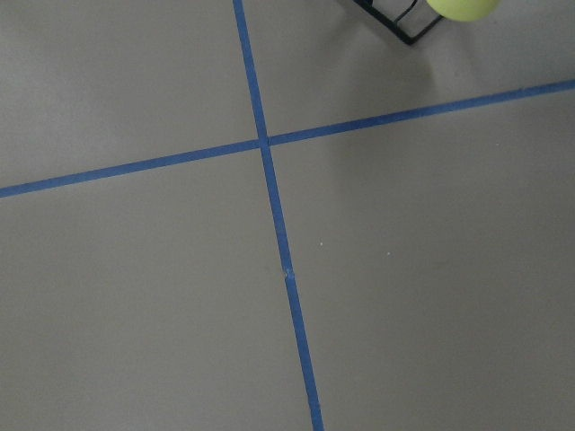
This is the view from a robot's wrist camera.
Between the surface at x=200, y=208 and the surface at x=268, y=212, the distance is 0.069 m.
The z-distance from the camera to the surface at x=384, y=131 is 0.428 m.
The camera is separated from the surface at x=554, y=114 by 0.423 m.
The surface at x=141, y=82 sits 0.446 m from the camera.
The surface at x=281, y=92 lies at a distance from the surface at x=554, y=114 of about 0.279 m.
